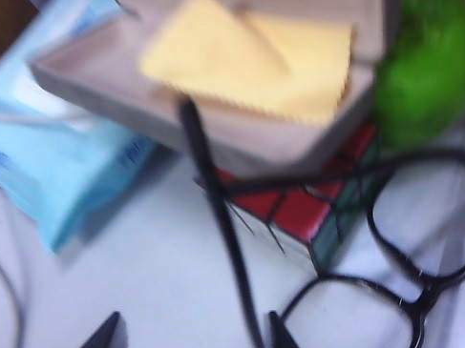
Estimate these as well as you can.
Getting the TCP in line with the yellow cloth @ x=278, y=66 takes 2.4 cm right and 1.9 cm up.
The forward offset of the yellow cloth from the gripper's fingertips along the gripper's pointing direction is 10.4 cm.
